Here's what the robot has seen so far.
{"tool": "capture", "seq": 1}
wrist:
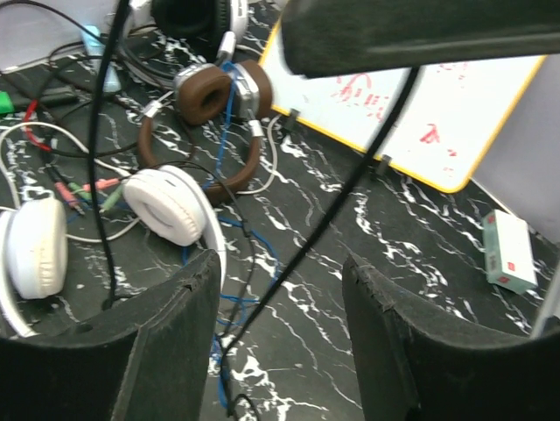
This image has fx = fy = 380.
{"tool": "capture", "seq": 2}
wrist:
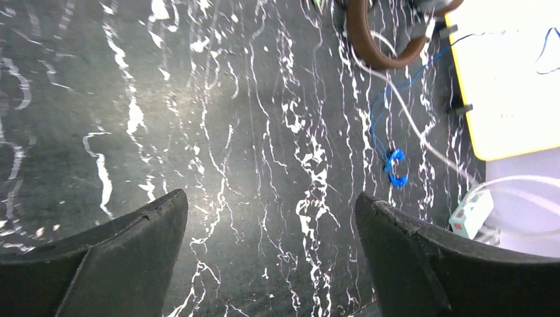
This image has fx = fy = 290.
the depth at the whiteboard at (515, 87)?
roughly 50.6 cm
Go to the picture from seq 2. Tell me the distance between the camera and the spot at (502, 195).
roughly 69.6 cm
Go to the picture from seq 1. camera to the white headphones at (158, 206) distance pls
roughly 36.8 cm
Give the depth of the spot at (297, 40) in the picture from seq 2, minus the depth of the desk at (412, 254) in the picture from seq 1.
-15.3 cm
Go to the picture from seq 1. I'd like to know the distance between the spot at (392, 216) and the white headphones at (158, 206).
roughly 33.0 cm
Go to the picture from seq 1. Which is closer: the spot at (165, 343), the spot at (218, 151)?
the spot at (165, 343)
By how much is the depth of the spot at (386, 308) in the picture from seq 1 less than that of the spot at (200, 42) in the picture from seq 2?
21.5 cm
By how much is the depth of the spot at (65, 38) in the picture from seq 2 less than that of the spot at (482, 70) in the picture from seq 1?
27.2 cm
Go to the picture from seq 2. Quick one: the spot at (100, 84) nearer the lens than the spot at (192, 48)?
yes
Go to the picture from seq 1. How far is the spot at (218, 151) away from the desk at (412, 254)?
roughly 30.0 cm
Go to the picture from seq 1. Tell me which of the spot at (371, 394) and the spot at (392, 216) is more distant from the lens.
the spot at (392, 216)
